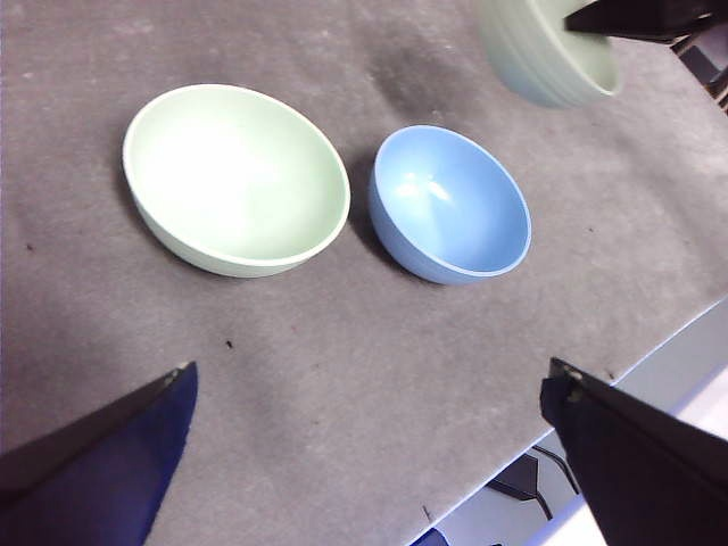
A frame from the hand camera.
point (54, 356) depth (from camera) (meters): 0.28
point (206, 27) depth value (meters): 0.45
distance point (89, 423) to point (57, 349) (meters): 0.23
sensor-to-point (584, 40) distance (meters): 0.42
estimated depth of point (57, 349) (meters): 0.28
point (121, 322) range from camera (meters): 0.30
